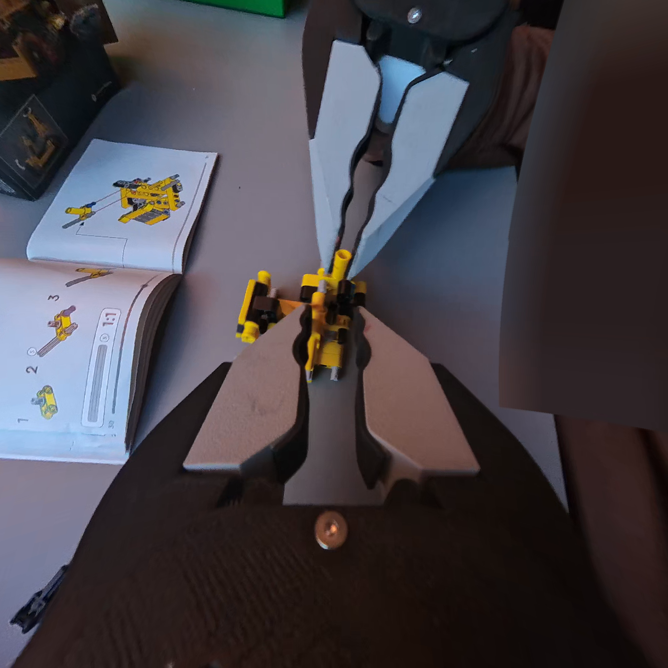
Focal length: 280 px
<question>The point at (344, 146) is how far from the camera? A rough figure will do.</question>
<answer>The depth is 13 cm.</answer>
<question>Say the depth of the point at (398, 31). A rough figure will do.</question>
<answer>The point at (398, 31) sits about 13 cm away.</answer>
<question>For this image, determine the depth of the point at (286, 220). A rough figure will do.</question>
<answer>It's roughly 22 cm from the lens.</answer>
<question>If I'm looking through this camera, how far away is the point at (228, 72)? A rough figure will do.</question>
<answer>The depth is 28 cm.</answer>
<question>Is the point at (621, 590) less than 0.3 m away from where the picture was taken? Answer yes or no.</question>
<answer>yes</answer>
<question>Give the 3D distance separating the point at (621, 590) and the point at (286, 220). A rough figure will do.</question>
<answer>I get 33 cm.</answer>
